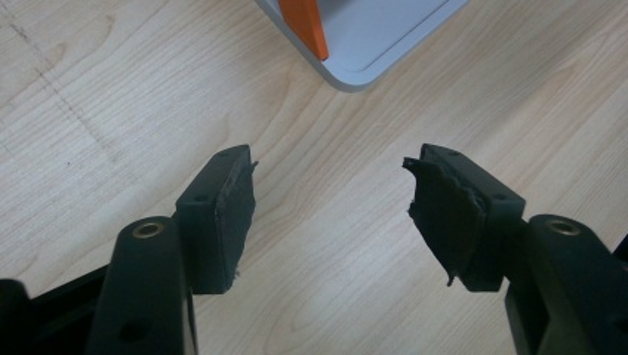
**How far off is the surface at (488, 151) from whoever took this picture in mm?**
237 mm

**Locate the orange post and estimate the distance from the camera (mm).**
(305, 25), 197 mm

**How far back from the lens is the surface at (52, 64) in mm?**
196 mm

